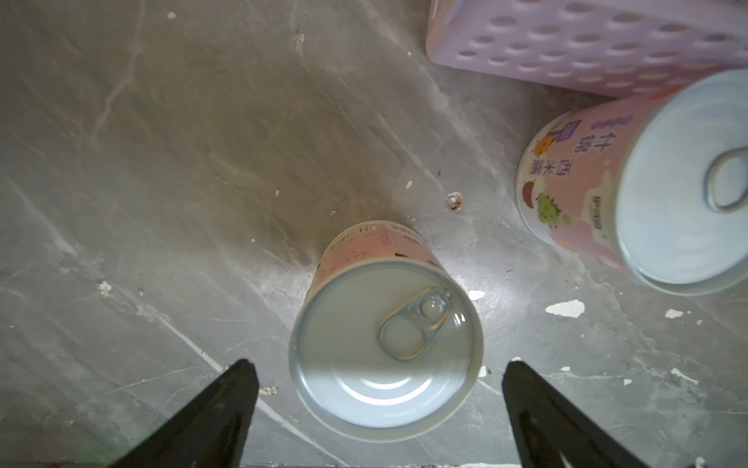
The lateral shift required before the jaws line up with the silver-topped pink-label can seen at column 387, row 348 is 0.4cm to the right.
The forward distance from the fingertips along the gripper's pointing direction to the silver-topped pink-label can seen at column 387, row 348 is 1.0cm.
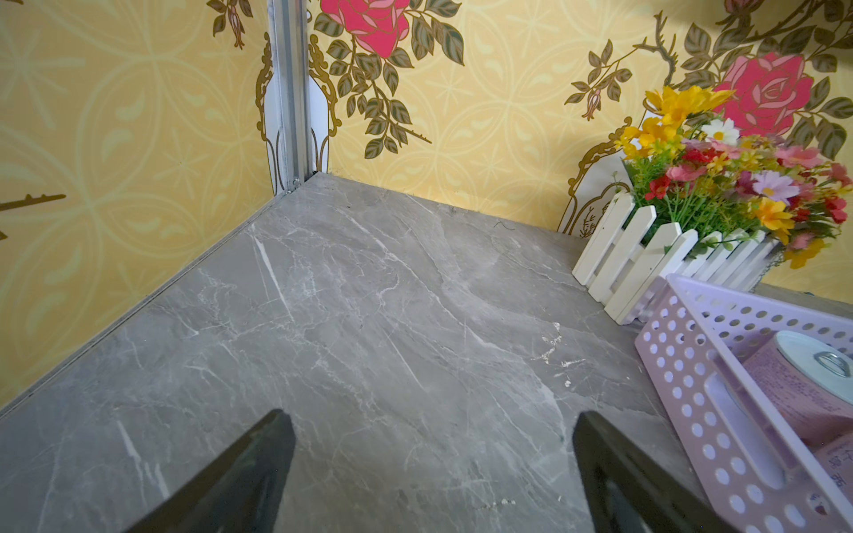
The lateral shift required before the jaws line up with the basket seen at column 692, row 370 is 21.0cm to the right.
The forward distance from the fingertips along the gripper's pointing direction to the basket seen at column 692, row 370 is 11.1cm.
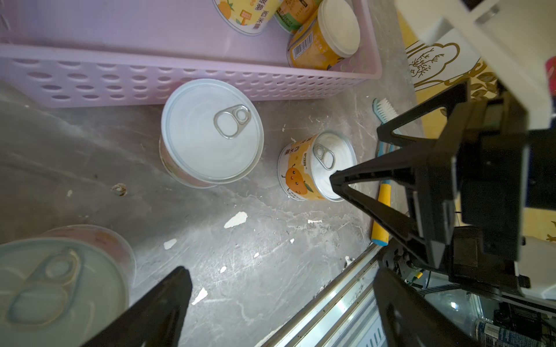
The lateral shift required before the jaws line up with the pink-labelled pull-tab can seen at column 60, row 285 is 10.8cm to the left.
